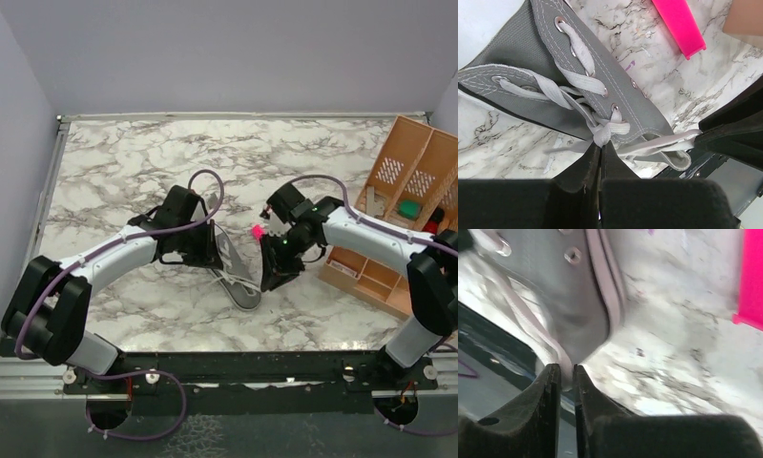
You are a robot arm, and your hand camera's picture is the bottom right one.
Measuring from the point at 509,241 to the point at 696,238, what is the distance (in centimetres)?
10.2

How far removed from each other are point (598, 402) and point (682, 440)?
59mm

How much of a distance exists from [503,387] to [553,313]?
341mm

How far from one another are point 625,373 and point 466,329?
9.94 inches

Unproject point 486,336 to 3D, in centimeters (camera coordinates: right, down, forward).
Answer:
(-17.4, -1.0, 35.2)

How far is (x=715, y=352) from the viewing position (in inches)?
7.82

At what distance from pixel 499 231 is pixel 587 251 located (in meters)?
0.05

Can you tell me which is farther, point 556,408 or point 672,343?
point 672,343

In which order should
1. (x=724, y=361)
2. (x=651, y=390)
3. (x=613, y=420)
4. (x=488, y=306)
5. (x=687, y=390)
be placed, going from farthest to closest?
(x=488, y=306) > (x=651, y=390) > (x=687, y=390) > (x=724, y=361) > (x=613, y=420)

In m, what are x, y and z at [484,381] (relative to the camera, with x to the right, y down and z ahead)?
(-0.238, 0.073, 0.476)

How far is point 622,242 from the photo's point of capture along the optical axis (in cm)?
17.1

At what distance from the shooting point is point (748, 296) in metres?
0.14

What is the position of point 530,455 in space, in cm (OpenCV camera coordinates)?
(-1.9, 2.7, 6.2)

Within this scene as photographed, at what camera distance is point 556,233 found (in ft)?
0.43

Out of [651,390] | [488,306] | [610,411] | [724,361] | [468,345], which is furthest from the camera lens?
[468,345]

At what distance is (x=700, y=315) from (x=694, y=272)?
32 mm

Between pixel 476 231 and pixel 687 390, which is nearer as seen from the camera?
pixel 476 231

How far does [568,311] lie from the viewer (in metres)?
0.16

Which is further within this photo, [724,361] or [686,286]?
[724,361]

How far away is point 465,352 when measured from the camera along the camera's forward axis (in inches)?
16.51

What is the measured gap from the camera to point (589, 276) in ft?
0.51

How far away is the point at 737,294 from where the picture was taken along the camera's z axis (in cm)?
16.3

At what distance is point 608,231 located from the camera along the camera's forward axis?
17.0cm
